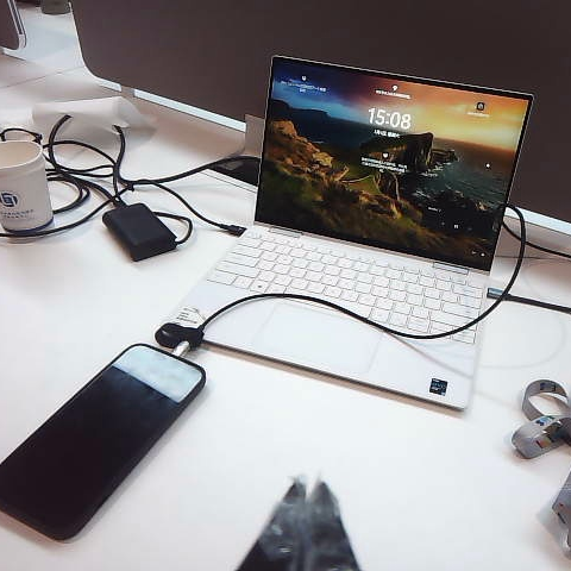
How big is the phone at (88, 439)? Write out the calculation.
Physical size ≈ 16.5 cm
Endpoints: (19, 520), (164, 352)
Apparent size = √((164 − 19)² + (520 − 352)²) = 222 px
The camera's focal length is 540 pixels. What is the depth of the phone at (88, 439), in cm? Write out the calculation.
Distance from the camera = focal length × physical size ÷ apparent size = 540 × 16.5 ÷ 222 = 40.1 cm
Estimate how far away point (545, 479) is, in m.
0.419
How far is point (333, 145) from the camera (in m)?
0.633
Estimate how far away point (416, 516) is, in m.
0.388
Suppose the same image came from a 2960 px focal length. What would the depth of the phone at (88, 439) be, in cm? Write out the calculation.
Distance from the camera = focal length × physical size ÷ apparent size = 2960 × 16.5 ÷ 222 = 220.0 cm
